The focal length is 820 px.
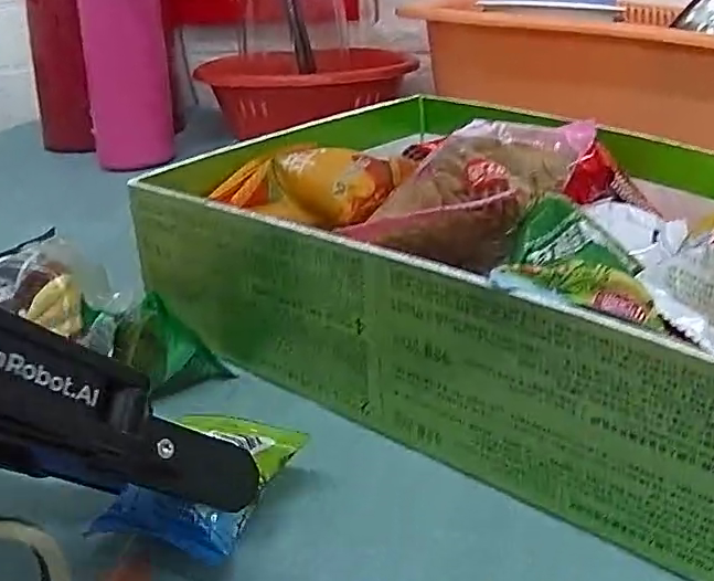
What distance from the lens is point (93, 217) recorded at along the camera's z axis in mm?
518

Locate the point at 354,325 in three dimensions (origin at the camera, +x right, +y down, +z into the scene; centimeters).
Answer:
(-0.1, 1.1, 27.3)

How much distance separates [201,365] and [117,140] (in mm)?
349

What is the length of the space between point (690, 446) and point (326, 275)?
0.425 feet

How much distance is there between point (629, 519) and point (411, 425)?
8.1 cm

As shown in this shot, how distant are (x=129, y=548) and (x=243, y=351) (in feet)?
0.356

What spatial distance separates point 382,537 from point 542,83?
0.328 meters

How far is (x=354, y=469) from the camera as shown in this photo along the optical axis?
26.7 centimetres

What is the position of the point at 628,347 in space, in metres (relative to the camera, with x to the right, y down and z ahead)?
(0.070, 0.013, 0.204)

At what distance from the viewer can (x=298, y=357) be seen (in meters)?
0.301

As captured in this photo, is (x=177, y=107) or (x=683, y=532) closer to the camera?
(x=683, y=532)

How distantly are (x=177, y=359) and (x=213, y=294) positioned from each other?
0.032m

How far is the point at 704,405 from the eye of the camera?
19.4 cm

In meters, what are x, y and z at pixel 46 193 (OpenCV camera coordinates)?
(-0.229, -0.077, 0.583)

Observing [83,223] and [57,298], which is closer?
[57,298]

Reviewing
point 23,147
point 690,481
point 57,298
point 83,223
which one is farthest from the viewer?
point 23,147

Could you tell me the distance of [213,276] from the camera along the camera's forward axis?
12.47 inches

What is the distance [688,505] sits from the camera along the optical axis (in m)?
0.206

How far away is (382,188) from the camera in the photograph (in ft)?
1.148

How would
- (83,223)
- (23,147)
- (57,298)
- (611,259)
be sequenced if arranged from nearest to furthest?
(611,259) < (57,298) < (83,223) < (23,147)

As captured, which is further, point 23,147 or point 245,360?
point 23,147

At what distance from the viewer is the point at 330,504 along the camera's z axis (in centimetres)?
25.1

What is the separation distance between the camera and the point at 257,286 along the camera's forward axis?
30.1 centimetres
